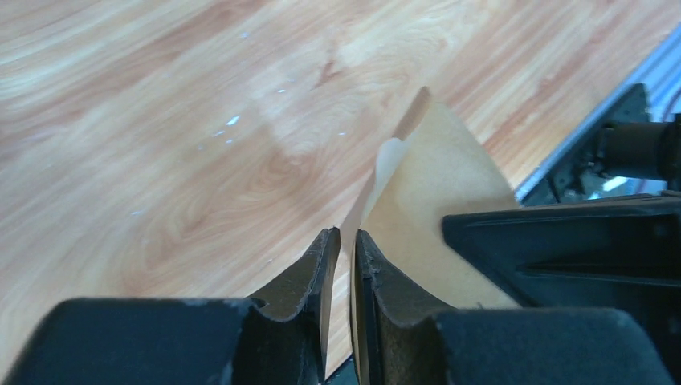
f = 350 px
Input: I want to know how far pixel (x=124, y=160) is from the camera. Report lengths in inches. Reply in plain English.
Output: In camera coordinates, pixel (x=124, y=160) has a depth of 7.9 in.
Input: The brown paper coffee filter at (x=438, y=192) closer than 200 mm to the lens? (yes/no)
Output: yes
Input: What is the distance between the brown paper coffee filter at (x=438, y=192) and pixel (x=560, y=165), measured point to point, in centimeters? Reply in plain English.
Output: Taking depth into account, the brown paper coffee filter at (x=438, y=192) and pixel (x=560, y=165) are 30.6 cm apart.
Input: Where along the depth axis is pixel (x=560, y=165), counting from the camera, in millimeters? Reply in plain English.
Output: From where the picture was taken, pixel (x=560, y=165) is about 386 mm away.
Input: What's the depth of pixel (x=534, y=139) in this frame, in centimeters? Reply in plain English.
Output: The distance from the camera to pixel (x=534, y=139) is 36.4 cm.
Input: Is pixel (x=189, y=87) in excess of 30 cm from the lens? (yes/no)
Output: no
